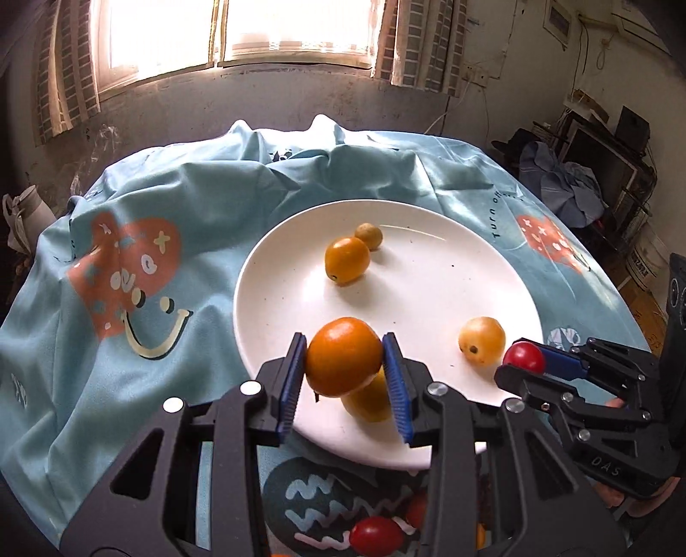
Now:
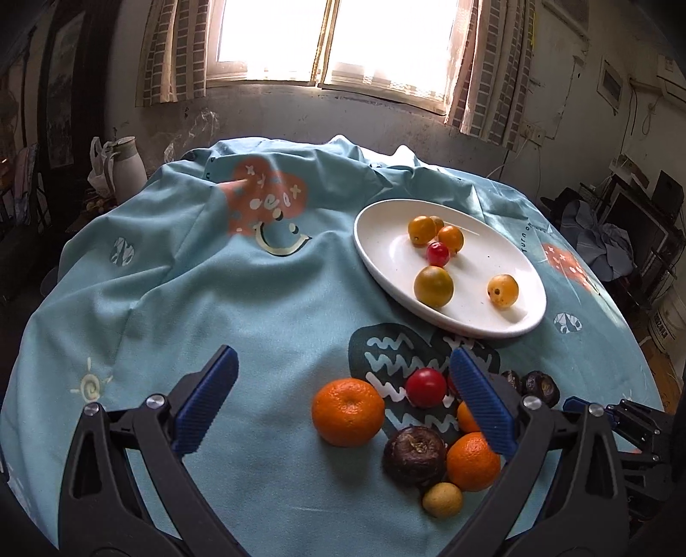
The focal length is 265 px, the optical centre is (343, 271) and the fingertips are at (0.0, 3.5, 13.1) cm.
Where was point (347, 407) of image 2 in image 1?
out of view
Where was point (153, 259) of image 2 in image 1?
[40, 402]
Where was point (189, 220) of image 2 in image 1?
[49, 343]
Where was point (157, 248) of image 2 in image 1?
[38, 388]
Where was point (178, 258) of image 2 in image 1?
[55, 400]
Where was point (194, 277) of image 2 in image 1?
[73, 430]
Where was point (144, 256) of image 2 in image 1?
[32, 398]
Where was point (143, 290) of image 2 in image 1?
[47, 446]
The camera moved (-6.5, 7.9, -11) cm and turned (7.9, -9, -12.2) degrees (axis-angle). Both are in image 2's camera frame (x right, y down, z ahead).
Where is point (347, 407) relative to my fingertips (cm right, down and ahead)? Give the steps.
Match in image 1: out of view, so can't triangulate
Estimated depth ≈ 13.9 cm
Right of the camera ≈ 0.3 cm
Down from the camera ≈ 7.9 cm
From the fingertips = (right, down, depth) − fingertips = (0.3, 7.9, 13.9) − (0.0, 3.5, 13.1) = (0.3, 4.4, 0.8) cm
Would closing now pinch that exact spot? no
